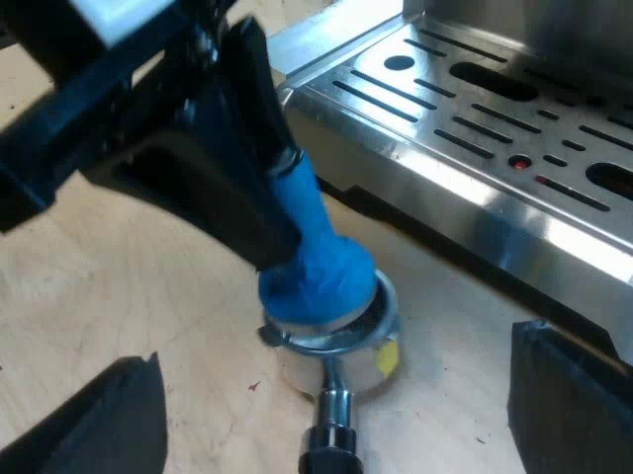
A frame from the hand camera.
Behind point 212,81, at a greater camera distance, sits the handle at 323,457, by 0.05 m.
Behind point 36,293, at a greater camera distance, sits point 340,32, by 0.08 m.
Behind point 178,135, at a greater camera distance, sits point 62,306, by 0.16 m.
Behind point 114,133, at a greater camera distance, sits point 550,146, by 0.12 m.
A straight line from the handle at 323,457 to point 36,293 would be 0.21 m long.
